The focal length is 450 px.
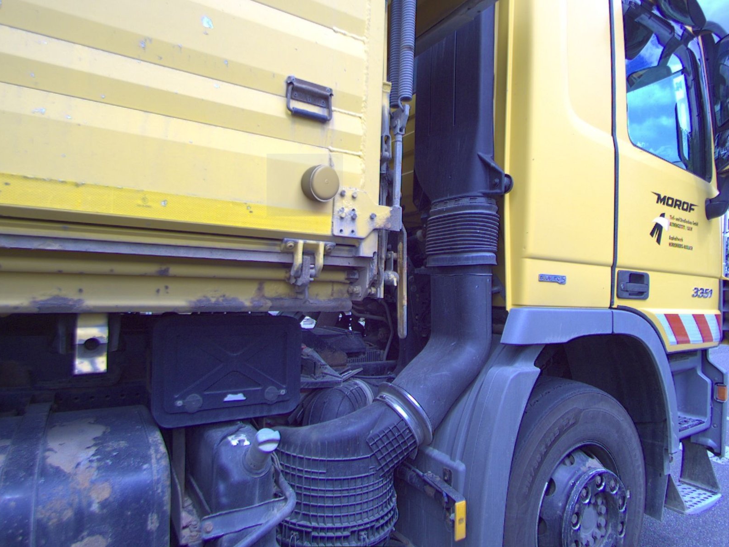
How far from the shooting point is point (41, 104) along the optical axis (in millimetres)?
1083

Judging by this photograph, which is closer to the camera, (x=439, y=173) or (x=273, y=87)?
(x=273, y=87)

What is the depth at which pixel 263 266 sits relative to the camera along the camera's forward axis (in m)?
1.14

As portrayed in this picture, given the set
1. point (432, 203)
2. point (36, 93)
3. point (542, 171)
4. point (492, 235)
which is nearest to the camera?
point (36, 93)

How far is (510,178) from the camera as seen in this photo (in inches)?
67.7

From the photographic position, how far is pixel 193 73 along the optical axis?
106 cm

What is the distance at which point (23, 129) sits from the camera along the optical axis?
1079mm

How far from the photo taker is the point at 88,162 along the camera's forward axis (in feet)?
3.82

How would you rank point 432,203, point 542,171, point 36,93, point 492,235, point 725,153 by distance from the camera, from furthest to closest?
1. point 725,153
2. point 432,203
3. point 492,235
4. point 542,171
5. point 36,93

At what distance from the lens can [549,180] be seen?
1.65 m

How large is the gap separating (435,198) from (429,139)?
0.74 feet

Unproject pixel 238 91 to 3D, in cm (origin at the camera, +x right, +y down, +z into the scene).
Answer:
(-31, -43, 109)

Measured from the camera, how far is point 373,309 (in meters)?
2.58

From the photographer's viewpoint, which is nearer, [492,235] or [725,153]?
[492,235]

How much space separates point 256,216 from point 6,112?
67 centimetres

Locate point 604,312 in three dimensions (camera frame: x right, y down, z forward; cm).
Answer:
(97, 15, 184)

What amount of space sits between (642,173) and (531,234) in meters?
1.02

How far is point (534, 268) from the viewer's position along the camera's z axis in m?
1.65

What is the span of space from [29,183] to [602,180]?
2001 mm

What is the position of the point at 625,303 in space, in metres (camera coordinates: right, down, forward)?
(1.11, 0.12, 1.95)

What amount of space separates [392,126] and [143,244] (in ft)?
2.30

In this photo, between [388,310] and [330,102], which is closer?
[330,102]

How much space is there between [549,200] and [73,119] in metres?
1.47
